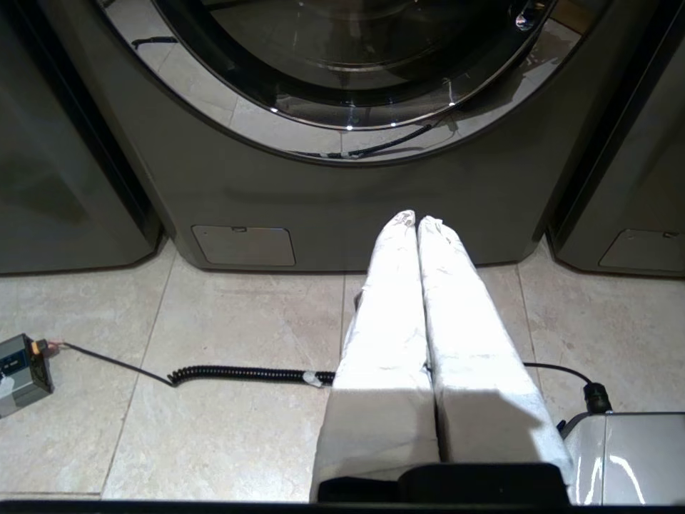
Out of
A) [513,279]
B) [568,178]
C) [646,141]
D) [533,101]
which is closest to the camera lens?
[533,101]

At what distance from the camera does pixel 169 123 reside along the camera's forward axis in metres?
0.61

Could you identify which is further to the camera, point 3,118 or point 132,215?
point 132,215

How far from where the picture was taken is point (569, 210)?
31.84 inches

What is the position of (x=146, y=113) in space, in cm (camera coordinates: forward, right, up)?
(60.2, -24.2, 17.8)

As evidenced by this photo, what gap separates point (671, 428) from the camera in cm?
46.6

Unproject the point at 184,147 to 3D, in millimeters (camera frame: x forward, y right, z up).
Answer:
(645, -210, 146)

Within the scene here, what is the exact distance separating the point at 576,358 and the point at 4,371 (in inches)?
36.21

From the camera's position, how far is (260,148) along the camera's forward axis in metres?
0.63

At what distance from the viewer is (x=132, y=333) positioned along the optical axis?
0.84 m

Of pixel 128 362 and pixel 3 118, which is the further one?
pixel 128 362

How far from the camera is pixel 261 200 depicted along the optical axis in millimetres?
724

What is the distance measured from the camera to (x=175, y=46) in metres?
0.52

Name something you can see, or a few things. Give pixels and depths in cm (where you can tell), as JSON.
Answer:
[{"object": "floor tile", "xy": [237, 427], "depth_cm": 73.6}, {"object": "coiled black cable", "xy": [245, 373]}]

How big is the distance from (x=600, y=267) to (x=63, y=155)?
2.945 ft

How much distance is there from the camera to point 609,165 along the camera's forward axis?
0.68 meters

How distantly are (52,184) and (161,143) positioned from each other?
0.21 meters

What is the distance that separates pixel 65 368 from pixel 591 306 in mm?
922
